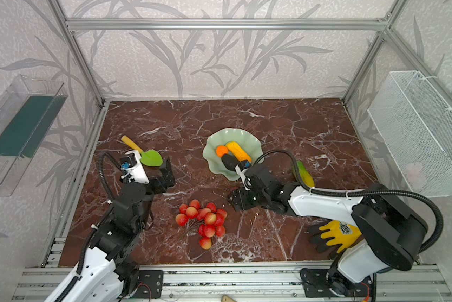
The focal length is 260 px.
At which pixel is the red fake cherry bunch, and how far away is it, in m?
(208, 222), 0.783 m
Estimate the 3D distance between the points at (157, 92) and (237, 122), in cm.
41.7
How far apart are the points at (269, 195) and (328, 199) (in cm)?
17.7
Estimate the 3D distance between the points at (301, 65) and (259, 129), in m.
0.337
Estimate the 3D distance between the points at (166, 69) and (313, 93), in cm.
71.8
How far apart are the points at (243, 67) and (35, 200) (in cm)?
92.3
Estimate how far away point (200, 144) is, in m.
1.082
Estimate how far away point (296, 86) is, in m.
1.238
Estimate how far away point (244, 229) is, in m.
0.863
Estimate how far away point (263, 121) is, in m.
1.166
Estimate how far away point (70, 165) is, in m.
1.036
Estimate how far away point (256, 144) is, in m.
1.019
